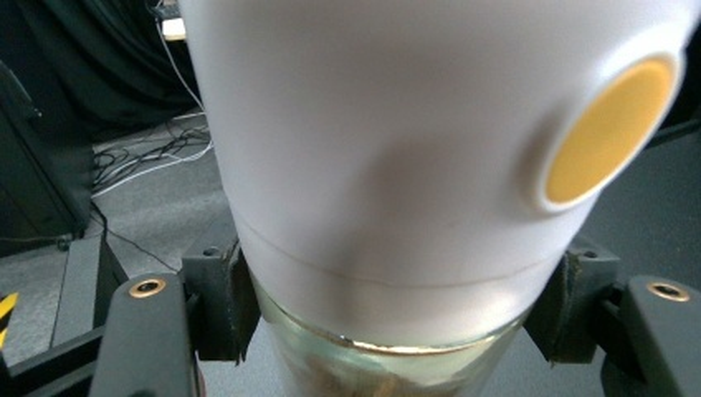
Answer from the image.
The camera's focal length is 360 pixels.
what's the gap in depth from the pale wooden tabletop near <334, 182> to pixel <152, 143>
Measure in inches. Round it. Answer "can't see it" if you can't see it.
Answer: can't see it
